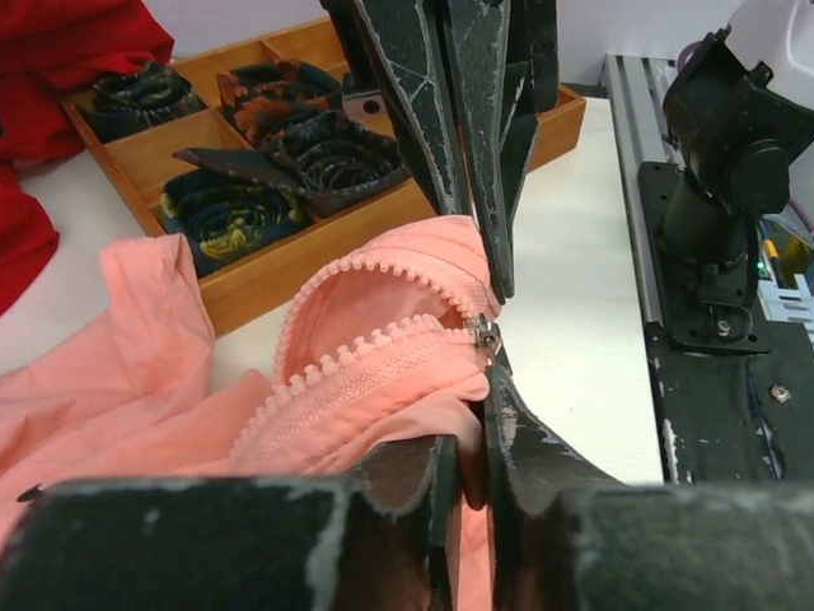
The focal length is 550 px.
The fabric at x=145, y=98 sits 397 mm from the gripper's fingertips.
